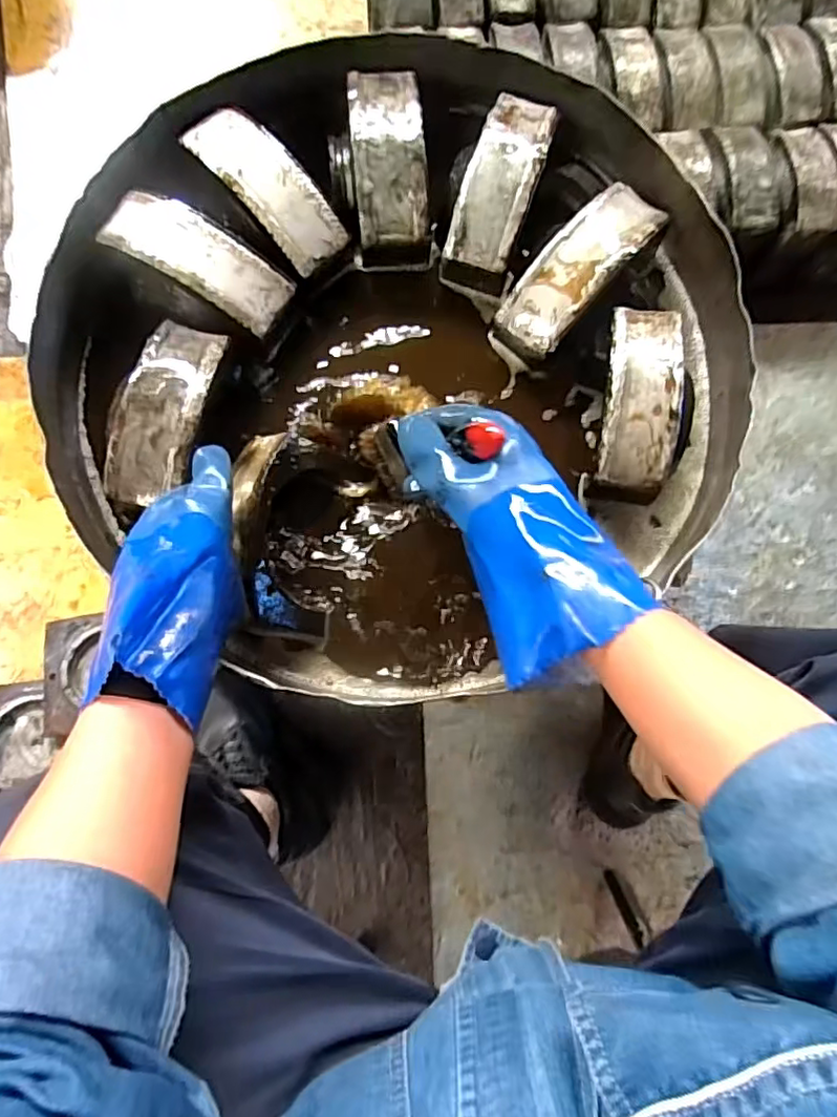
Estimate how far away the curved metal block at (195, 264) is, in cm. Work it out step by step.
Opposite edges: (117, 208), (284, 308)
Actual span ≈ 16.7 cm
Apparent span = √((284 - 117)² + (308 - 208)²) = 195 px
Focal length ≈ 630 px
Distance from the camera = focal length × actual span / apparent span = 630 × 16.7 / 195 = 54.0 cm
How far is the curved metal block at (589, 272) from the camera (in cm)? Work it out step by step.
Opposite edges: (642, 199), (506, 350)
Actual span ≈ 17.9 cm
Apparent span = √((642 - 506)² + (350 - 199)²) = 203 px
Distance from the camera = focal length × actual span / apparent span = 630 × 17.9 / 203 = 55.6 cm
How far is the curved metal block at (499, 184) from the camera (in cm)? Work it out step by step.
Opposite edges: (532, 102), (468, 294)
Actual span ≈ 18.3 cm
Apparent span = √((532 - 468)² + (294 - 102)²) = 202 px
Distance from the camera = focal length × actual span / apparent span = 630 × 18.3 / 202 = 57.1 cm
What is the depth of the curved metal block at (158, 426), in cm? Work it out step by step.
Opposite edges: (185, 326), (125, 507)
Actual span ≈ 15.2 cm
Apparent span = √((185 - 125)² + (507 - 326)²) = 191 px
Distance from the camera = focal length × actual span / apparent span = 630 × 15.2 / 191 = 50.1 cm
